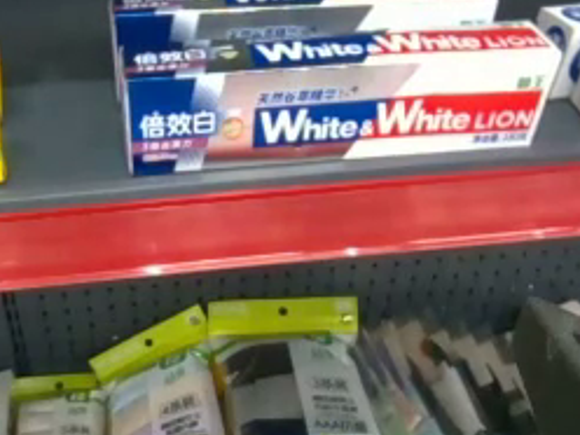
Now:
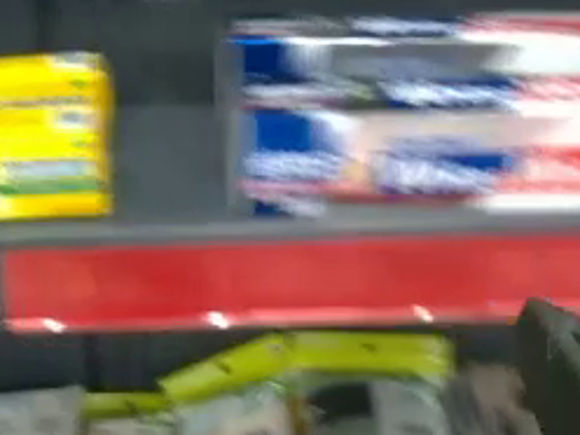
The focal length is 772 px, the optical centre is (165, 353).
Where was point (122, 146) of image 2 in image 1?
[11, 120]
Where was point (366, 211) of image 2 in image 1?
[249, 165]
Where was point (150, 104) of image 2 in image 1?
[37, 81]
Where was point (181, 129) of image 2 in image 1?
[76, 103]
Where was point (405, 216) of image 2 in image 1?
[287, 168]
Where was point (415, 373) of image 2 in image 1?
[328, 332]
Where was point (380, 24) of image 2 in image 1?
out of view
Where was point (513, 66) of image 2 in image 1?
[375, 27]
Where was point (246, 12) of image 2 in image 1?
out of view
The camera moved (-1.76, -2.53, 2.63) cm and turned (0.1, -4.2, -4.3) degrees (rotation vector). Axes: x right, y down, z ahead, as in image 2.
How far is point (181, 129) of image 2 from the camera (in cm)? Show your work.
Same point in image 1: (76, 103)
Lens distortion: small
With the camera's turn undone = (76, 103) rotated by (-0.1, 4.2, 4.3) degrees = (152, 102)
Parallax in x = 152 − 181 = -29 px
Pixels from centre = 152 − 165 = -13 px
Depth = (focal length × move right − pixels from centre × move ahead) / parallax = (772 × (-1.76) − (-13) × 2.63) / (-29) = (-1358.72 − (-34.19)) / (-29) = -1324.53 / (-29) = 45.7 cm
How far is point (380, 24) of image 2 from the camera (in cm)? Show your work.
Same point in image 1: out of view, so can't triangulate
Depth ≈ 42.6 cm
